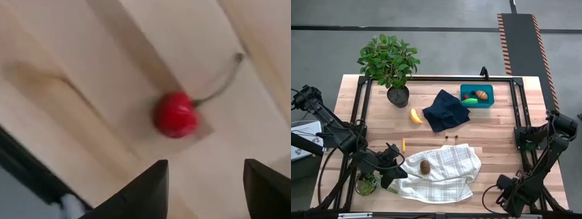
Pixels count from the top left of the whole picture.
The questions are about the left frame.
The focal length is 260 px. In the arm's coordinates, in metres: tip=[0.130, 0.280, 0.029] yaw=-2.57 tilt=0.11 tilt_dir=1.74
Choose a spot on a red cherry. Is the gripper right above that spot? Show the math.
Red cherry: pixel (177, 114)
Spot straight below the gripper: (206, 128)
Gap right in the image ≈ -0.014 m
Gap up in the image ≈ 0.016 m
Image right, in the arm's axes = (cos(yaw), sin(yaw)) = (cos(-2.57), sin(-2.57)) = (-0.841, -0.541)
Image up, in the arm's axes = (-sin(yaw), cos(yaw)) = (0.541, -0.841)
Move = gap right × image right + gap up × image up = -0.014 × (-0.841, -0.541) + 0.016 × (0.541, -0.841) = (0.020, -0.006) m
Goal = tip + move = (0.130, 0.280) + (0.020, -0.006) = (0.150, 0.274) m
Length of the move = √(0.020² + (-0.006)²) = 0.021 m
Lined up (within 0.02 m)? 0.021 ≥ 0.02, so no
